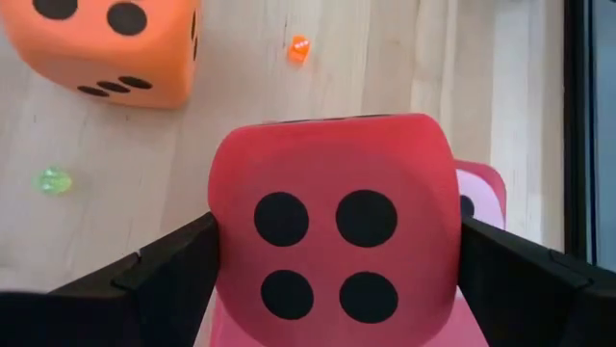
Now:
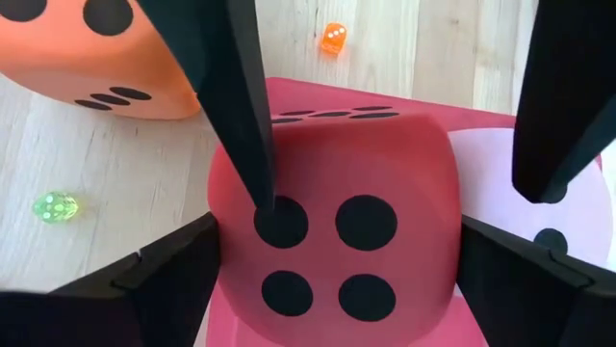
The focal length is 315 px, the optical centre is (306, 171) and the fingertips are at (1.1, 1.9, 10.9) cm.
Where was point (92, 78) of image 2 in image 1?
[106, 68]
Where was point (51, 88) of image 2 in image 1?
[64, 74]
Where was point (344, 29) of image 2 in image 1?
[308, 41]
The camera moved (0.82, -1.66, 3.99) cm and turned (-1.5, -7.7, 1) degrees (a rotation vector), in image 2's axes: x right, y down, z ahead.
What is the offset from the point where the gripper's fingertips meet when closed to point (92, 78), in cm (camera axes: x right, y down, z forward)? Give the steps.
Same point in image 1: (106, 68)
Lens distortion: small
Without the rotation = (106, 68) rotated by (1.5, 7.7, -1) degrees = (158, 69)
Parallax in x = 158 - 92 = 66 px
Pixels from centre = 158 - 306 = -148 px
Depth = (focal length * move right - pixels from centre * move ahead) / parallax = (315 * 0.82 - (-148) * 3.99) / 66 = (258.3 - (-590.52)) / 66 = 848.82 / 66 = 12.9 cm
Right of the camera: about -8.9 cm
Down from the camera: about -3.9 cm
Offset = (right, down, depth) - fingertips = (-8.9, -3.9, 12.9) - (1.1, 1.9, 10.9) = (-10.0, -5.8, 2.0) cm
Between the fingers? no
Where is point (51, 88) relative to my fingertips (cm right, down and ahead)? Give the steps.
Same point in image 1: (64, 74)
Lens distortion: small
Without the rotation = (64, 74) rotated by (1.5, 7.7, -1) degrees = (122, 77)
Parallax in x = 122 - 51 = 71 px
Pixels from centre = 122 - 306 = -184 px
Depth = (focal length * move right - pixels from centre * move ahead) / parallax = (315 * 0.82 - (-184) * 3.99) / 71 = (258.3 - (-734.16)) / 71 = 992.46 / 71 = 14.0 cm
Right of the camera: about -11.5 cm
Down from the camera: about -3.8 cm
Offset = (right, down, depth) - fingertips = (-11.5, -3.8, 14.0) - (1.1, 1.9, 10.9) = (-12.6, -5.7, 3.1) cm
Between the fingers? no
